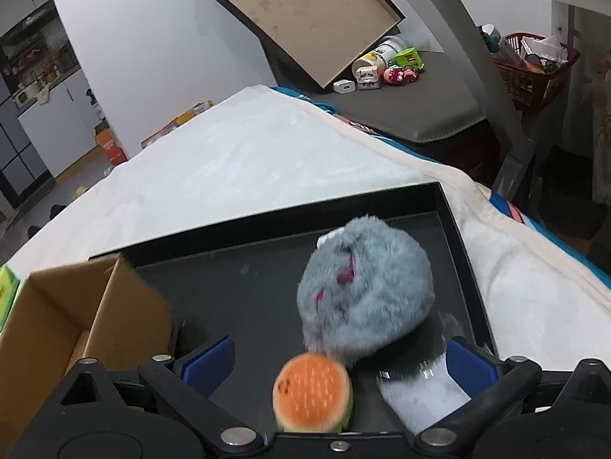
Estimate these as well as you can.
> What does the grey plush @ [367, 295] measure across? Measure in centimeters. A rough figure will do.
9 centimeters
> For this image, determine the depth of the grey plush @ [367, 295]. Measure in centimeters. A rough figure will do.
19 centimeters
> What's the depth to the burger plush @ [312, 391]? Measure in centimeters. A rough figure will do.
20 centimeters
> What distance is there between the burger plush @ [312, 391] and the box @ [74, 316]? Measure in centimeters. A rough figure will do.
26 centimeters
